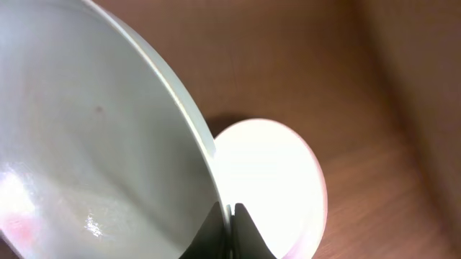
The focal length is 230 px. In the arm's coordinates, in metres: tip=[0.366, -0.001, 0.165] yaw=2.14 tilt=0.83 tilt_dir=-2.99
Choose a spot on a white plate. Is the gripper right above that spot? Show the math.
White plate: at (94, 144)
Where the gripper would land: (161, 207)
Error right in the picture ≈ -0.057 m
Error up in the picture ≈ 0.032 m
Picture right, in the arm's axes = (cos(yaw), sin(yaw)) = (cos(2.14), sin(2.14)) = (-0.539, 0.842)
Picture up, in the arm's axes = (-sin(yaw), cos(yaw)) = (-0.842, -0.539)
Move = error right × picture right + error up × picture up = -0.057 × (-0.539, 0.842) + 0.032 × (-0.842, -0.539) = (0.004, -0.065) m
New position = tip + move = (0.366, -0.001) + (0.004, -0.065) = (0.370, -0.066) m
Length of the move = √(0.004² + (-0.065)²) = 0.065 m
Lined up (within 0.02 m)? 0.065 ≥ 0.02, so no
